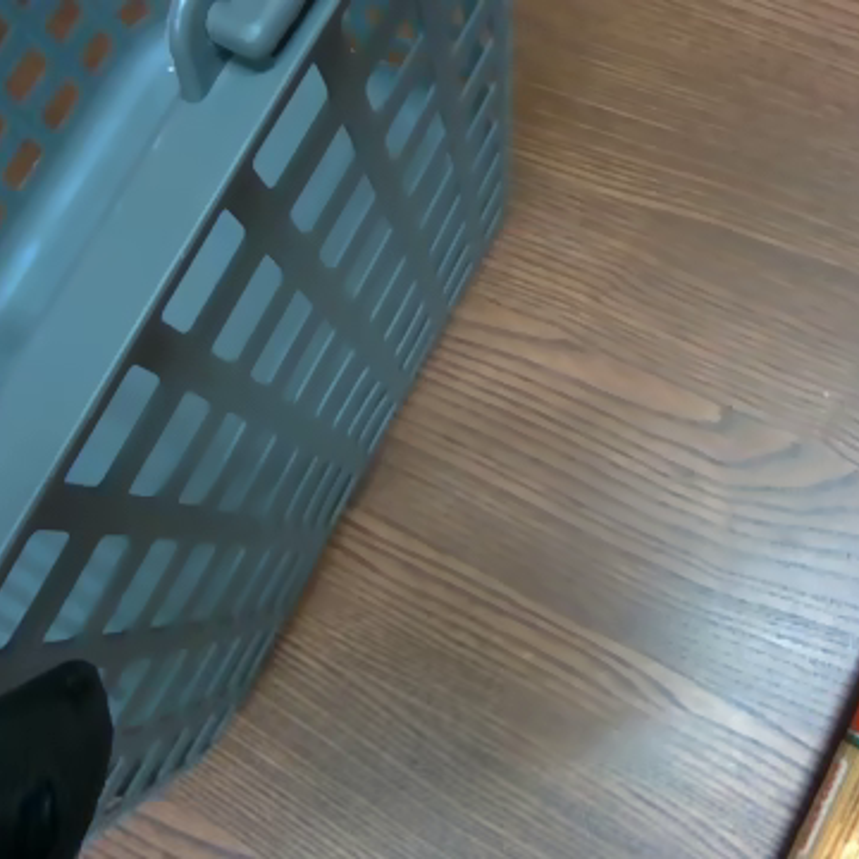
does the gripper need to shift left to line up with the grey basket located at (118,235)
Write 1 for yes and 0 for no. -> 1
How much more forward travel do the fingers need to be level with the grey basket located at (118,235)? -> 2.7 in
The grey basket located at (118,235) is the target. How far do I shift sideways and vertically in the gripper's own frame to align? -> left: 2.7 in, up: 1.7 in
